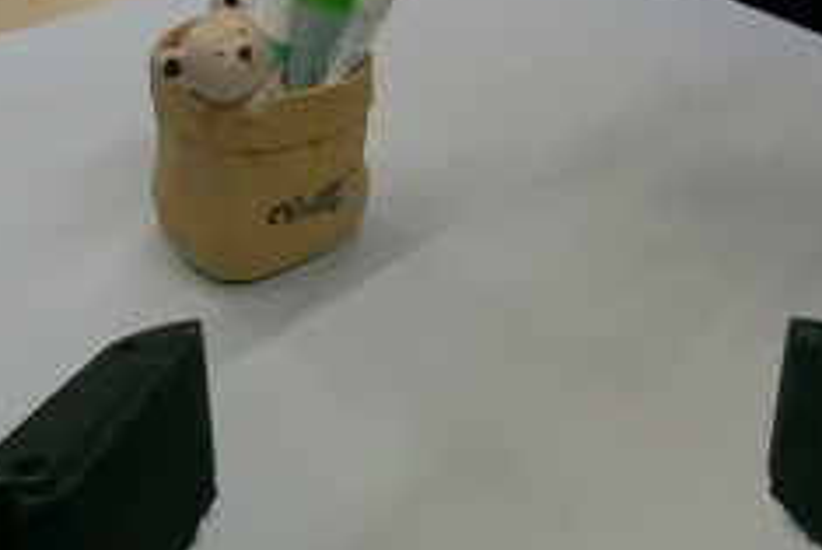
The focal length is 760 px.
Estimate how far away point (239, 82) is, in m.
0.23
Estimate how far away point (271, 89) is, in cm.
24.3
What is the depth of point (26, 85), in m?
0.37
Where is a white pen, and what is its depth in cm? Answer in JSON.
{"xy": [376, 12], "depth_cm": 25.8}
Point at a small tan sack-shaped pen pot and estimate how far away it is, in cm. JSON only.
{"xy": [260, 180], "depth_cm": 26.2}
